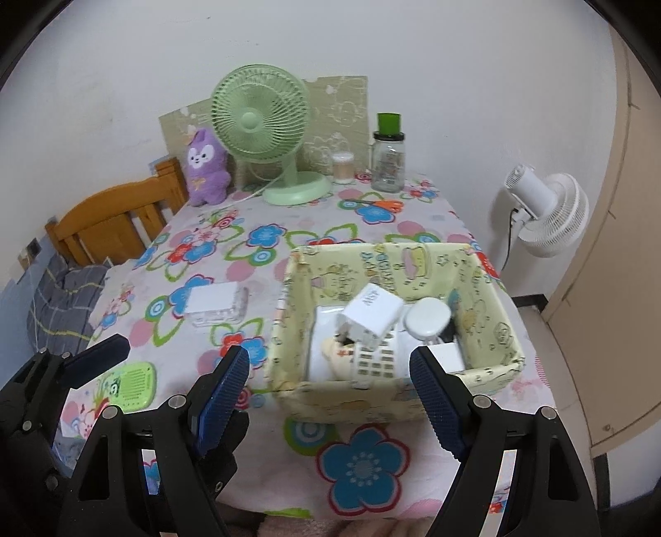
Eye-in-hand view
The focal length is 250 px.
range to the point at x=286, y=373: 182 mm
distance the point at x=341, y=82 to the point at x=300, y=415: 695 mm
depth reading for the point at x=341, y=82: 499 mm
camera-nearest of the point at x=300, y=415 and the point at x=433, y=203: The point at x=300, y=415
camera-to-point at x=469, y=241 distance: 416 mm
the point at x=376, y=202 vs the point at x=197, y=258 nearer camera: The point at x=197, y=258
